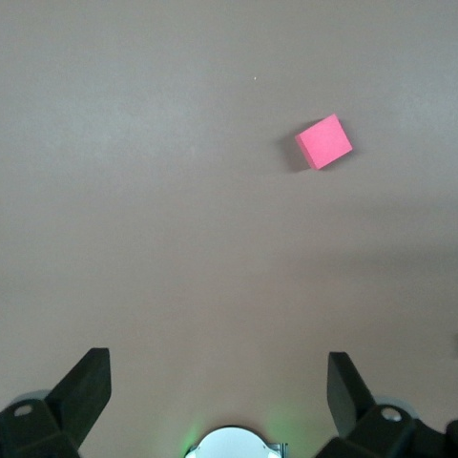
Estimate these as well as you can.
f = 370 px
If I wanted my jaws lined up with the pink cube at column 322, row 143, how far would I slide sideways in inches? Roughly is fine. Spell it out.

right five inches

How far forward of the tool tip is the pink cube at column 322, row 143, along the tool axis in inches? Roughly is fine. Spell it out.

sixteen inches

